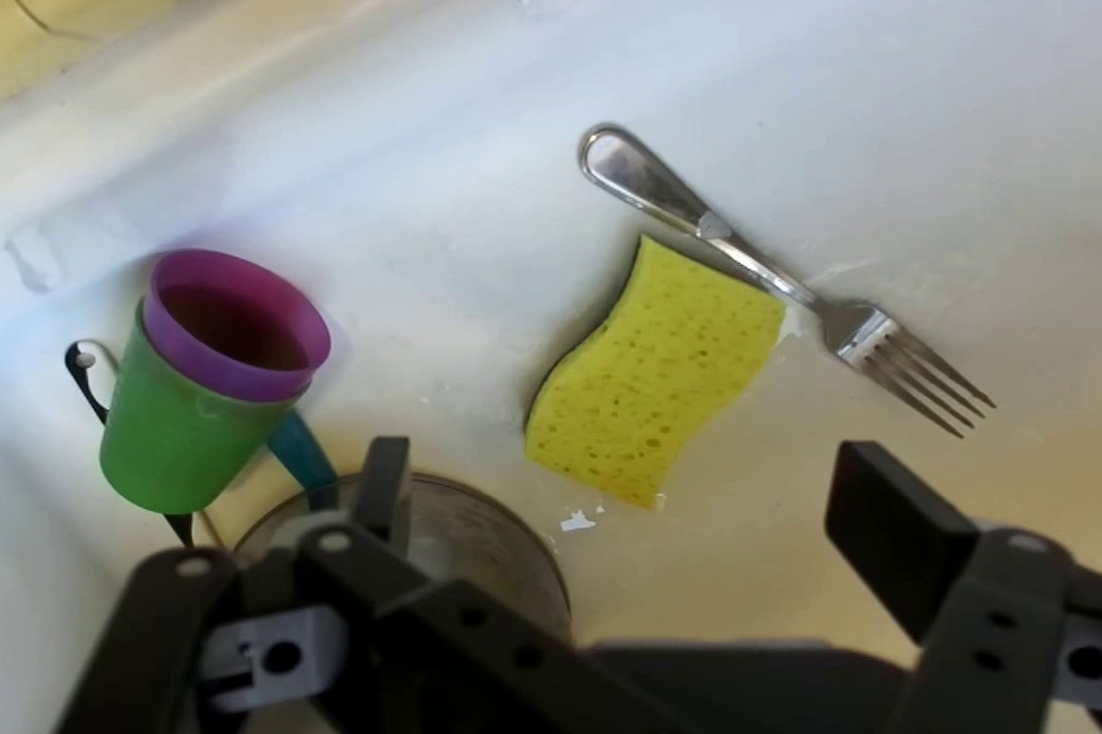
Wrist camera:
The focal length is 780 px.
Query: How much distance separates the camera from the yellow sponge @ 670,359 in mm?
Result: 351 mm
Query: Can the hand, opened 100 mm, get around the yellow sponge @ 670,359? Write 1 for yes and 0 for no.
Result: 1
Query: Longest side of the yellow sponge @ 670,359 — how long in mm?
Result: 115 mm
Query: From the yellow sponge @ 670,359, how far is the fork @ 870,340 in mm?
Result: 92 mm
